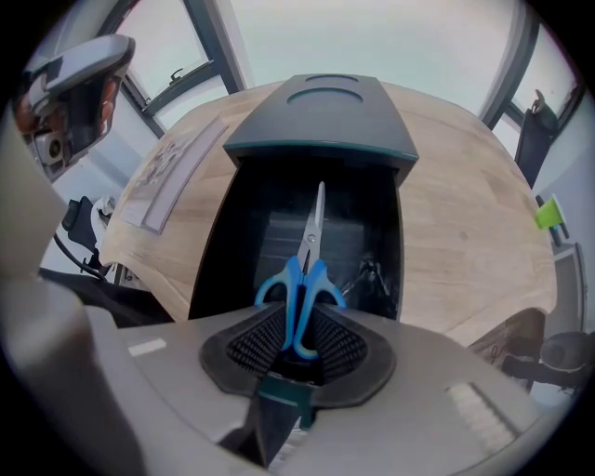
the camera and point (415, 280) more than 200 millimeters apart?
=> No
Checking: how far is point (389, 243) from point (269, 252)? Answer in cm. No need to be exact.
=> About 10 centimeters.
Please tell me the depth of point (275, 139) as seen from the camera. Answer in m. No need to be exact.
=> Its depth is about 0.09 meters.
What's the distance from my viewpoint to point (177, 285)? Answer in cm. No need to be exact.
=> Its depth is about 13 centimeters.
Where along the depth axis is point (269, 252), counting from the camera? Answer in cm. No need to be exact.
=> Approximately 13 centimeters.
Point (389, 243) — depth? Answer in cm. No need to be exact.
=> Looks like 9 centimeters.
